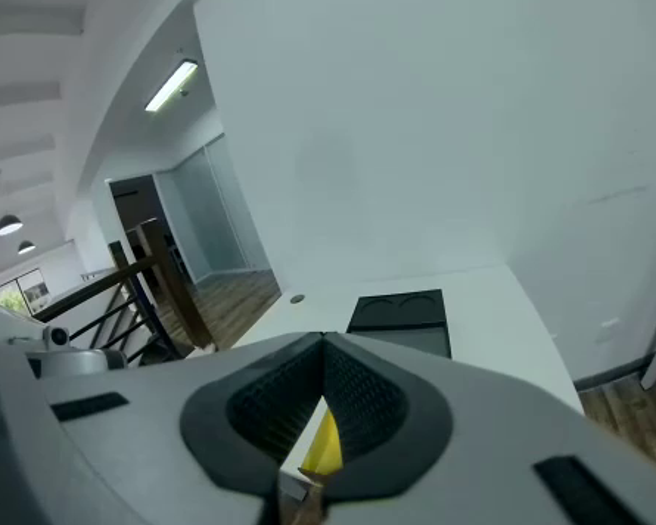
Guess how far the spot at pixel x=211, y=255 is from the lens. Use m.
Answer:
3.945 metres
Could you check which is nearer to the camera, the spot at pixel x=420, y=188 or the spot at pixel x=190, y=185?
Answer:
The spot at pixel x=420, y=188
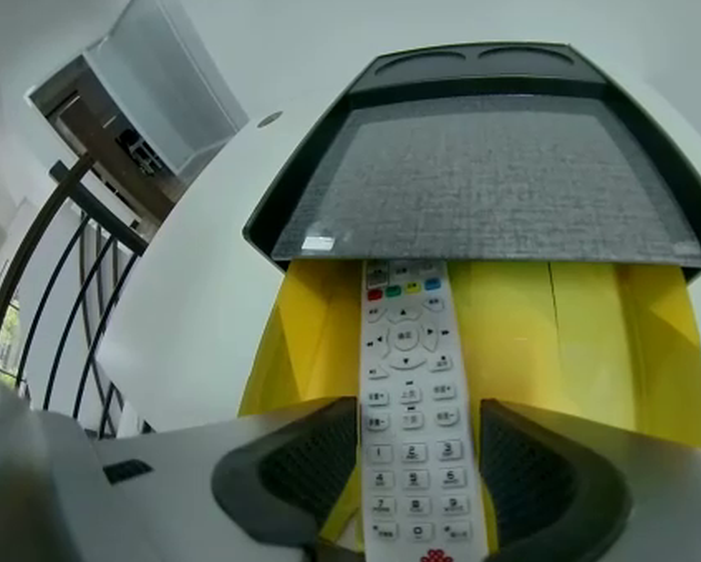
Guess how far the spot at pixel x=526, y=95 is from the lens. Use m.
Answer:
0.117 metres
Could you check which is nearer to the camera, the spot at pixel x=458, y=353 or the spot at pixel x=526, y=463?
Answer:
The spot at pixel x=526, y=463
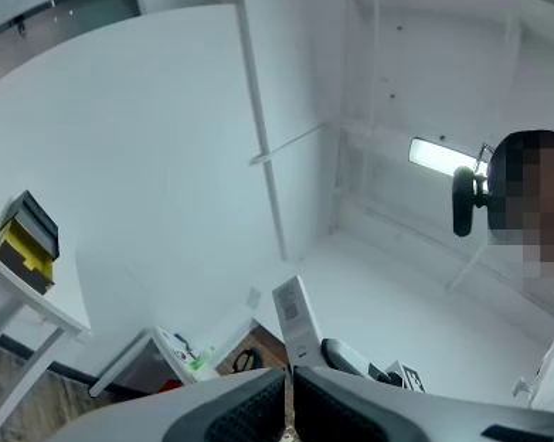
Guess how far the spot at pixel x=328, y=85 is from the lens. Use m.
Answer:
1.758 metres
Could you check which is nearer to the camera, the spot at pixel x=162, y=310 or the spot at pixel x=420, y=99?
Answer:
The spot at pixel x=162, y=310
